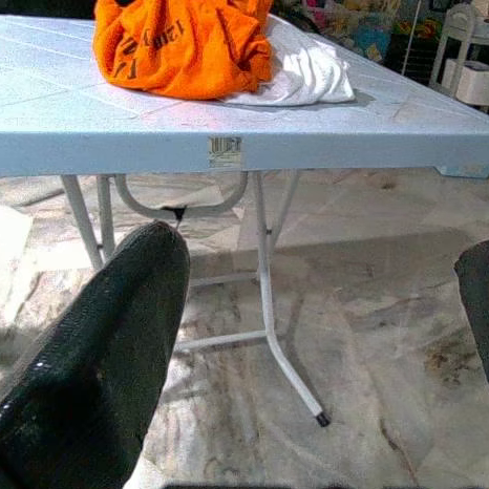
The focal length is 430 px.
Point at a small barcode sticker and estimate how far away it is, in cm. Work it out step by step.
Pixel: (224, 147)
Endpoints: (225, 136), (225, 169)
Apparent span = 169 − 136 = 33 px
Physical span ≈ 3.2 cm
Depth = focal length × physical span / apparent span = 430 × 3.2 / 33 = 41.7 cm
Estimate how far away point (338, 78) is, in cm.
52.6
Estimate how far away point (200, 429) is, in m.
0.943
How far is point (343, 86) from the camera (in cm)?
53.2
